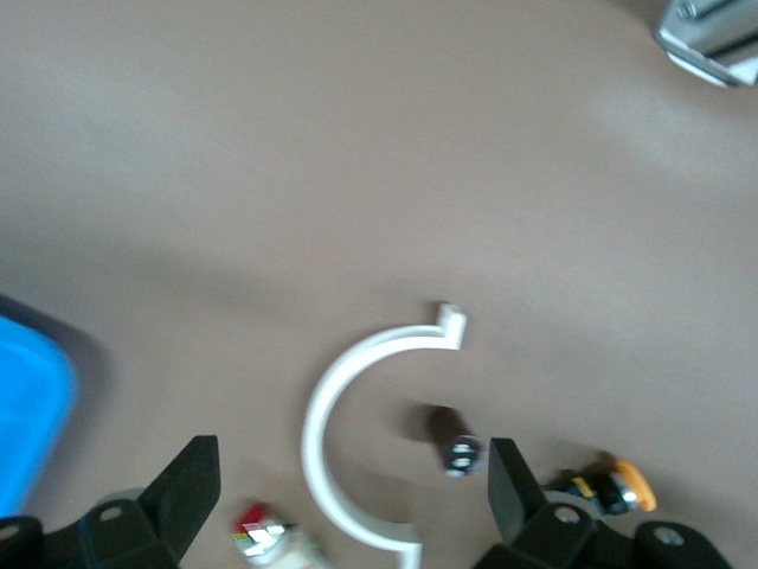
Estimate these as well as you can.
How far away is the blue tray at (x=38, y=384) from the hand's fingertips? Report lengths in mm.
Looks like 248 mm.
